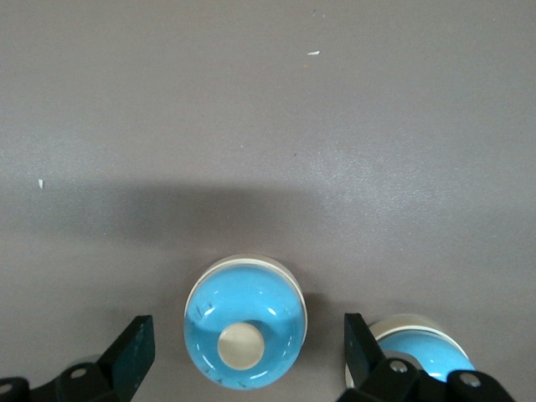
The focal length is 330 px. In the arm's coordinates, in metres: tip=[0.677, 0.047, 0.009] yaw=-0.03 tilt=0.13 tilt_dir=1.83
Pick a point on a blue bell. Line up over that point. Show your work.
Blue bell: at (244, 332)
Going straight down, the gripper lands at: (248, 320)
Error right in the image ≈ 0.002 m
Error up in the image ≈ 0.005 m (as if seen from straight overhead; perspective puts the point's pixel below the landing spot)
Image right, in the arm's axes = (cos(yaw), sin(yaw)) = (cos(-0.03), sin(-0.03)) = (1.000, -0.030)
Image up, in the arm's axes = (-sin(yaw), cos(yaw)) = (0.030, 1.000)
Move = error right × image right + error up × image up = 0.002 × (1.000, -0.030) + 0.005 × (0.030, 1.000) = (0.002, 0.005) m
Goal = tip + move = (0.677, 0.047) + (0.002, 0.005) = (0.679, 0.052) m
Length of the move = √(0.002² + 0.005²) = 0.005 m
Lined up before moving (within 0.02 m)? 0.005 < 0.02, so yes
